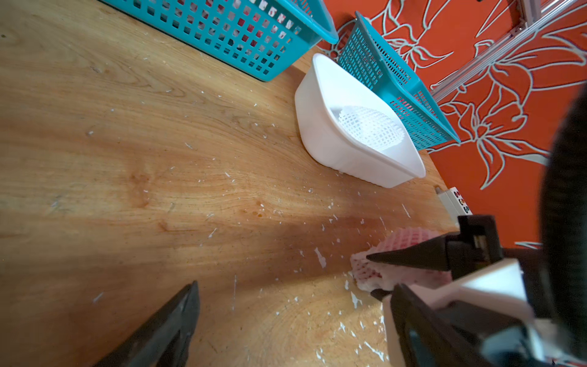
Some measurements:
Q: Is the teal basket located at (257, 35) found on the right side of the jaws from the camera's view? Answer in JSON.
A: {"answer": false}
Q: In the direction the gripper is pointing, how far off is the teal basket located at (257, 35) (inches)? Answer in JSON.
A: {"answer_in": 8.3}
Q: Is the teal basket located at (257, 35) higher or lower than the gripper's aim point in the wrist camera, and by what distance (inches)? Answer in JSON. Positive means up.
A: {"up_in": 4.6}
